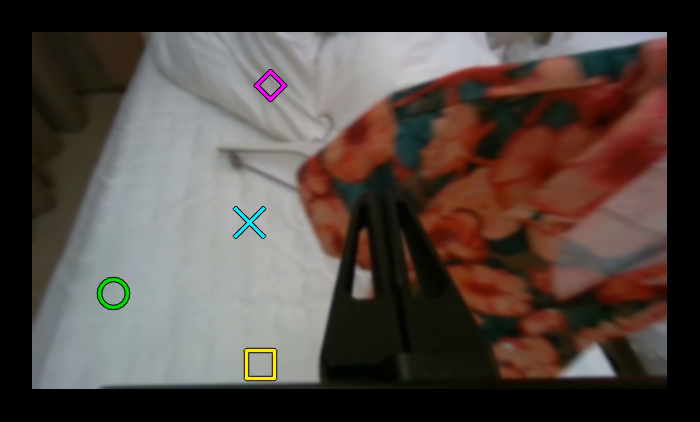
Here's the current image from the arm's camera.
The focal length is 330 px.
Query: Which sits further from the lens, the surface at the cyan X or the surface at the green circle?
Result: the surface at the cyan X
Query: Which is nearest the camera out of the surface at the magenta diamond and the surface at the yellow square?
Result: the surface at the yellow square
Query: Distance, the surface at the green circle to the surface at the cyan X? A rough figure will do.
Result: 308 mm
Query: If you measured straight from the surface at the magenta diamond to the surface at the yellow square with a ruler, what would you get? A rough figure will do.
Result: 712 mm
